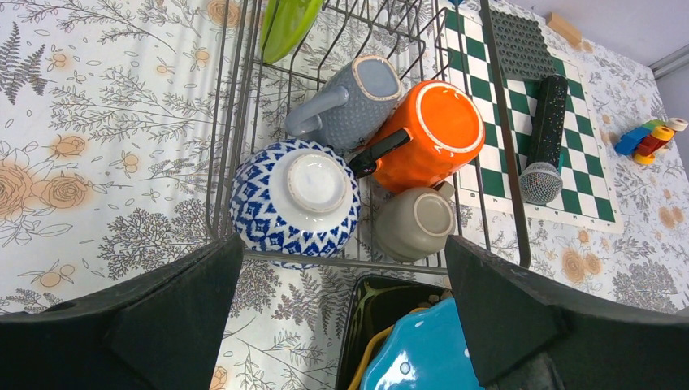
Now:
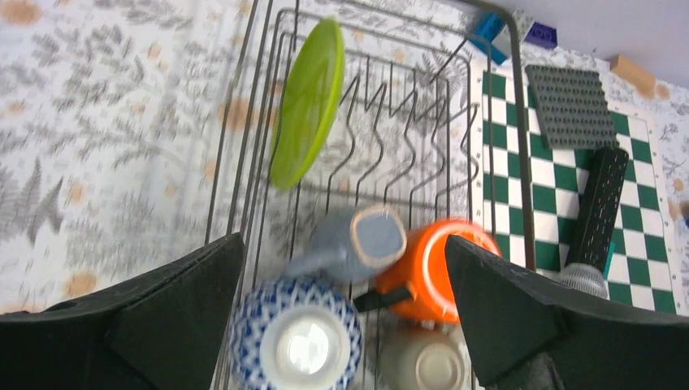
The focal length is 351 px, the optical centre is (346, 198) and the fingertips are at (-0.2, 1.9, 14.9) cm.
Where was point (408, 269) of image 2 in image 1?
[402, 118]
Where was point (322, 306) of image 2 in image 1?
[324, 152]
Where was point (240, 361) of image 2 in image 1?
[246, 201]
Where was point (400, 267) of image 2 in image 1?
[393, 120]
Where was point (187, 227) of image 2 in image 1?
[180, 103]
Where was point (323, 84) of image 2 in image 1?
out of view
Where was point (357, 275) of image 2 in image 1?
[356, 128]
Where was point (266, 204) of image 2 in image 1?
[259, 93]
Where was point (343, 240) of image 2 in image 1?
[344, 84]
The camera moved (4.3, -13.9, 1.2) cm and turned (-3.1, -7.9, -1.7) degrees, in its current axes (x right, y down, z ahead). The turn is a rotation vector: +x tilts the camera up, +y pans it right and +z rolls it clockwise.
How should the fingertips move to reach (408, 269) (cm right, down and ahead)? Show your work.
In image 1: (402, 118)
Lens distortion: small
With the camera's turn undone = (402, 118) rotated by (3.1, 7.9, 1.7) degrees = (457, 97)
Shift in y = 97 − 269 = -172 px
Pixels from centre = 97 − 198 = -101 px
Depth = (focal length × move down − pixels from centre × move ahead) ÷ shift = (351 × (-13.9) − (-101) × 1.2) ÷ (-172) = (-4878.9 − (-121.2)) ÷ (-172) = -4757.7 ÷ (-172) = 27.7 cm
Right of the camera = (x − centre x) × depth ÷ focal length = (408 − 346) × 27.7 ÷ 351 = 4.9 cm
Down from the camera = (y − centre y) × depth ÷ focal length = (269 − 198) × 27.7 ÷ 351 = 5.6 cm
Offset = (right, down, depth) − fingertips = (4.9, 5.6, 27.7) − (-0.2, 1.9, 14.9) = (5.1, 3.7, 12.8) cm
Would closing now pinch that exact spot? no
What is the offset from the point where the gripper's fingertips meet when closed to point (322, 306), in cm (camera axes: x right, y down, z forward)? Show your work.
In image 1: (324, 152)
Lens distortion: small
With the camera's turn undone = (324, 152) rotated by (3.1, 7.9, 1.7) degrees = (374, 133)
Shift in y = 133 − 306 = -173 px
Pixels from centre = 133 − 198 = -65 px
Depth = (focal length × move down − pixels from centre × move ahead) ÷ shift = (351 × (-13.9) − (-65) × 1.2) ÷ (-173) = (-4878.9 − (-78)) ÷ (-173) = -4800.9 ÷ (-173) = 27.8 cm
Right of the camera = (x − centre x) × depth ÷ focal length = (322 − 346) × 27.8 ÷ 351 = -1.9 cm
Down from the camera = (y − centre y) × depth ÷ focal length = (306 − 198) × 27.8 ÷ 351 = 8.6 cm
Offset = (right, down, depth) − fingertips = (-1.9, 8.6, 27.8) − (-0.2, 1.9, 14.9) = (-1.7, 6.7, 12.9) cm
Would closing now pinch that exact spot? no
